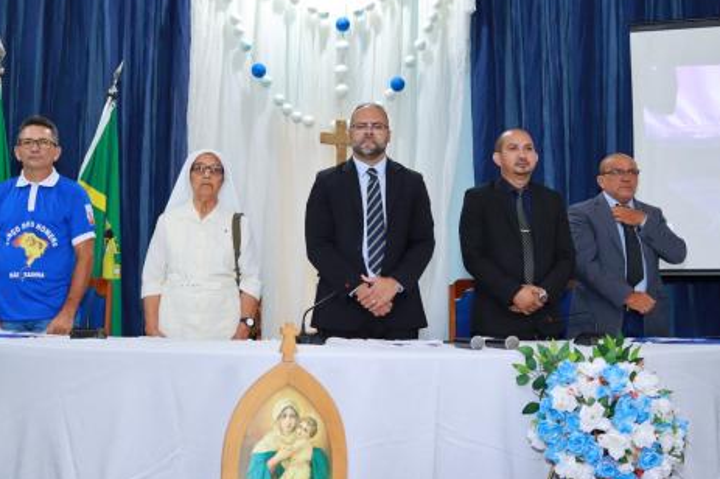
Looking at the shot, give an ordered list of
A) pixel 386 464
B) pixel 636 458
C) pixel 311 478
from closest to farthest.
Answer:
pixel 311 478 → pixel 636 458 → pixel 386 464

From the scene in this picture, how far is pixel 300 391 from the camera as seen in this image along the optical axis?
1.28 metres

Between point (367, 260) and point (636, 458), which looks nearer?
point (636, 458)

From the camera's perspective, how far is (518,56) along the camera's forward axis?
4890 millimetres

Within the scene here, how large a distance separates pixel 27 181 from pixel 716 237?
133 inches

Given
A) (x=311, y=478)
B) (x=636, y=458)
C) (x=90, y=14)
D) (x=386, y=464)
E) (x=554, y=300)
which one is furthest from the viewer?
(x=90, y=14)

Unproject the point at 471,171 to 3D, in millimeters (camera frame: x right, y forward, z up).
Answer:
(612, 4789, 370)

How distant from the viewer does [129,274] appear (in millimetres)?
4494

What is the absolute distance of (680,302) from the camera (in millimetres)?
4841

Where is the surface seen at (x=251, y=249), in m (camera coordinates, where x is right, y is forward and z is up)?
(-0.41, 3.27, -0.04)

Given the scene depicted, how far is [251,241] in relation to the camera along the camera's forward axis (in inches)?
129

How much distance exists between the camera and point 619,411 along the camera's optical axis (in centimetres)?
172

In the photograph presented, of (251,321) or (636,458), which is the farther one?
(251,321)

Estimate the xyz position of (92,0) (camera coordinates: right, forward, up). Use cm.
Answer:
(-138, 454, 123)

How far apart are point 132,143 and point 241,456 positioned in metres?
3.55

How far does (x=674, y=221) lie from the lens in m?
4.63

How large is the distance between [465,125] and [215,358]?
2.96 m

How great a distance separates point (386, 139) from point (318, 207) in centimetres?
36

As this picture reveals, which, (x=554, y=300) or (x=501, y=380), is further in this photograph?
(x=554, y=300)

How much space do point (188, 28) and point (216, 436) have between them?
2.92 m

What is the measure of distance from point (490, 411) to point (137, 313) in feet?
8.70

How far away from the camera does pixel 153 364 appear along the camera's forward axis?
2197 millimetres

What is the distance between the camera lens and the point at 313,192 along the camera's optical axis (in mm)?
3231
